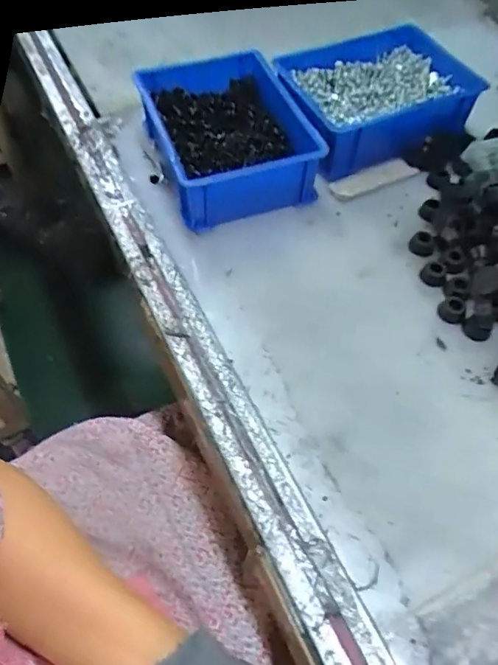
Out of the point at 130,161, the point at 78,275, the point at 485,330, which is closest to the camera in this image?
the point at 485,330

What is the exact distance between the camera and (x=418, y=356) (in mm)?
447

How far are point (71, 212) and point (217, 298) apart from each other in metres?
0.943

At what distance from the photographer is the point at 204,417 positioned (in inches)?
16.11

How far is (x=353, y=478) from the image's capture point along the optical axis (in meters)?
0.383

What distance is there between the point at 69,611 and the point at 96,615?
1.7 centimetres

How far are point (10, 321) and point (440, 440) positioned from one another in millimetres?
1168

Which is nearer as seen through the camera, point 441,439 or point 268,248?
point 441,439

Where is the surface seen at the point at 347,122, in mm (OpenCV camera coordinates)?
(98, -210, 521)

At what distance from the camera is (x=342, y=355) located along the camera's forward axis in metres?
0.442

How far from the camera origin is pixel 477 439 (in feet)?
1.308

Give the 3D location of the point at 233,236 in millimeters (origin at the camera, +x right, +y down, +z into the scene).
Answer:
(-16, -96, 521)

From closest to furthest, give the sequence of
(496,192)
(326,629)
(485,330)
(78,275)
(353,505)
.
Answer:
(326,629)
(353,505)
(485,330)
(496,192)
(78,275)

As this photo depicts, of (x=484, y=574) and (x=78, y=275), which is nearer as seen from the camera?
(x=484, y=574)

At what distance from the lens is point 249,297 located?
47.9 centimetres

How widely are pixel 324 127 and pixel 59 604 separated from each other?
0.437 meters

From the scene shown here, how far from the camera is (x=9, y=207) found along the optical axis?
4.182 feet

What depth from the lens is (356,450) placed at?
0.394m

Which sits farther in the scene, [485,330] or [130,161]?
[130,161]

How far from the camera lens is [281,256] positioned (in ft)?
1.676

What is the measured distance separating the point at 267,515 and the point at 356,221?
301 millimetres

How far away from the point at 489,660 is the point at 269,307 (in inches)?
11.86

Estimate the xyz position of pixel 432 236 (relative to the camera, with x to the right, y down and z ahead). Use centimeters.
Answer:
(17.8, -9.3, 50.5)
